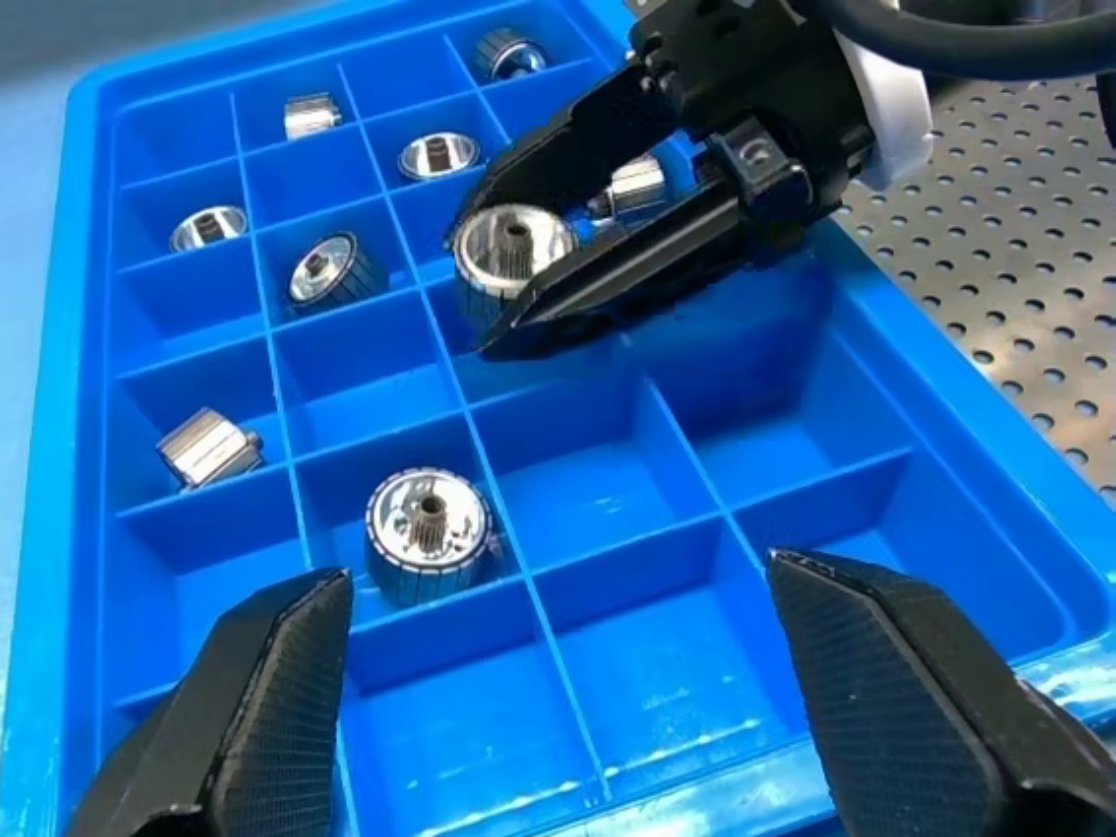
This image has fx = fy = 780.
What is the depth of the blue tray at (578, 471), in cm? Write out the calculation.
Physical size ≈ 23.5 cm
Opposite edges: (30, 471), (1071, 471)
Size in pixels = 1071 − 30 = 1041 px
Distance from the camera = focal length × physical size ÷ size in pixels = 780 × 23.5 ÷ 1041 = 17.6 cm
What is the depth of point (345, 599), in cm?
10.2
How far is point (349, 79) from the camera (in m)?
0.31
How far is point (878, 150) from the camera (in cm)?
17.6
